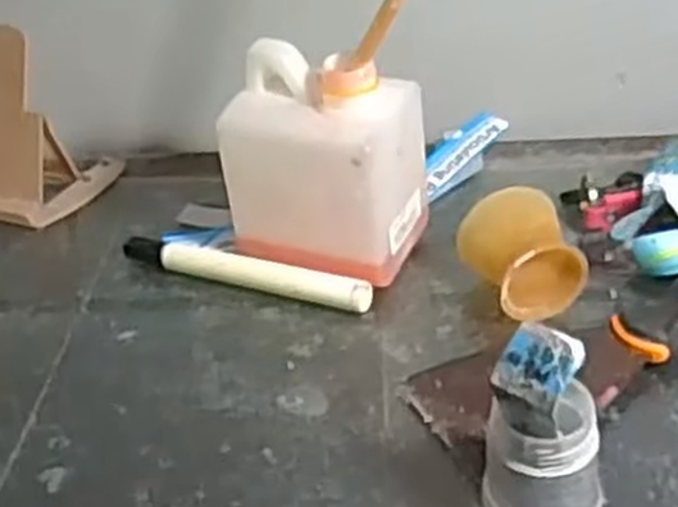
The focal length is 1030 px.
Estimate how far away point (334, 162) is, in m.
0.501
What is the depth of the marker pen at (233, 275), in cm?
53.9
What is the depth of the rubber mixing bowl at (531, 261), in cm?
50.4
